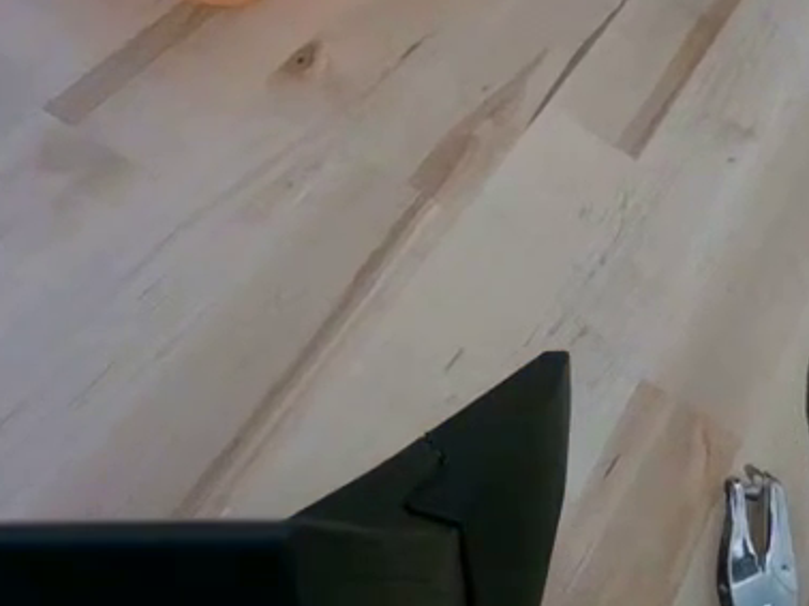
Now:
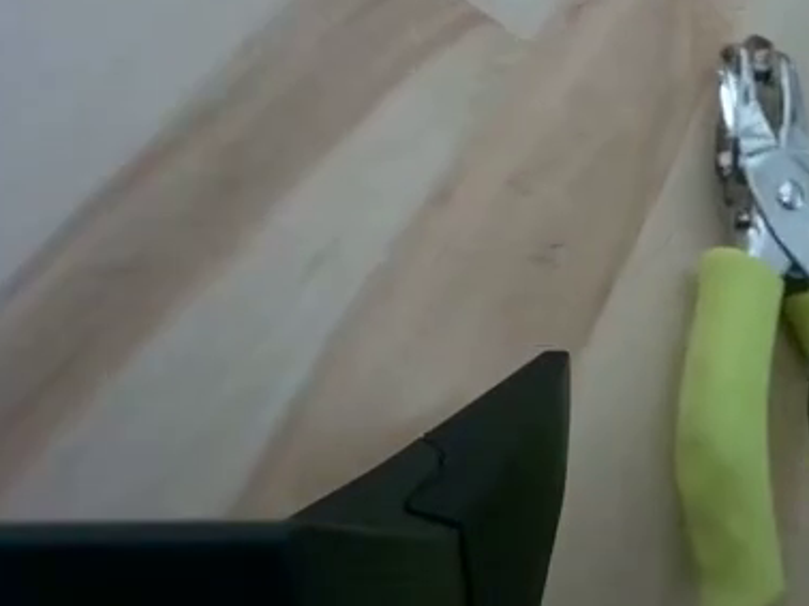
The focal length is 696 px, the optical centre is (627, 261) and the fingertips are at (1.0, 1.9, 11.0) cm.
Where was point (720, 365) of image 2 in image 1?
out of view
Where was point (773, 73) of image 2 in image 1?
[763, 497]
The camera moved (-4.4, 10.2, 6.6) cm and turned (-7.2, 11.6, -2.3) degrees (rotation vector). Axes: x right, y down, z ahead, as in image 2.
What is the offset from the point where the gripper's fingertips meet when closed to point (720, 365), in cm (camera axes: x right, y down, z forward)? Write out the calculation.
Match in image 1: out of view, so can't triangulate
Estimated depth ≈ 14.9 cm
Right of the camera = (x - centre x) · depth / focal length = (720 - 627) · 14.9 / 696 = 2.0 cm
Down from the camera = (y - centre y) · depth / focal length = (365 - 261) · 14.9 / 696 = 2.2 cm
Offset = (right, down, depth) - fingertips = (2.0, 2.2, 14.9) - (1.0, 1.9, 11.0) = (1.0, 0.3, 3.9) cm
Would the fingertips close on that exact spot? no
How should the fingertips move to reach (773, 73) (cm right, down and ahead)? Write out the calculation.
Match in image 1: (763, 497)
Lens distortion: small
Corrected for the turn = (763, 497) rotated by (7.2, -11.6, 2.3) degrees = (611, 402)
Shift in y = 402 - 73 = 329 px
Pixels from centre = 402 - 261 = 141 px
Depth = (focal length · move down - pixels from centre · move ahead) / shift = (696 · 10.2 - 141 · 6.6) / 329 = (7099.2 - 930.6) / 329 = 6168.6 / 329 = 18.7 cm
Right of the camera = (x - centre x) · depth / focal length = (773 - 627) · 18.7 / 696 = 3.9 cm
Down from the camera = (y - centre y) · depth / focal length = (73 - 261) · 18.7 / 696 = -5.1 cm
Offset = (right, down, depth) - fingertips = (3.9, -5.1, 18.7) - (1.0, 1.9, 11.0) = (2.9, -7.0, 7.7) cm
Would the fingertips close on that exact spot? no
